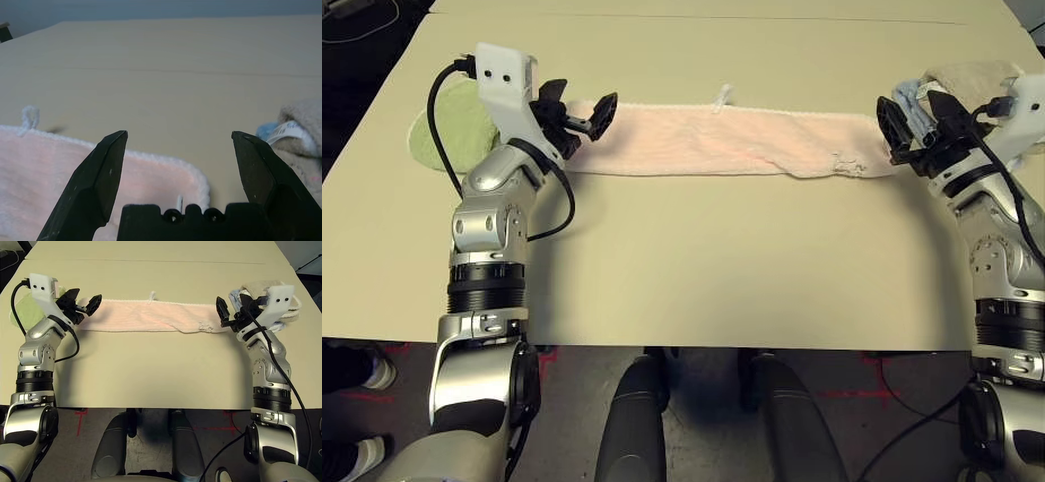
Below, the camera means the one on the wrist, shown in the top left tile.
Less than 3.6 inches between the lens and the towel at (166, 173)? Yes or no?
No
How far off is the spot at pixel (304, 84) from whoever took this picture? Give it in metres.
0.355 metres
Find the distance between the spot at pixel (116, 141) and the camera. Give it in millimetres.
106 millimetres
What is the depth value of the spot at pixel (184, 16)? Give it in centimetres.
88.7 centimetres
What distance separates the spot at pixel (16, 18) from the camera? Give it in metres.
1.174 metres
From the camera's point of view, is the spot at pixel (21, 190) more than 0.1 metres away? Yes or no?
Yes
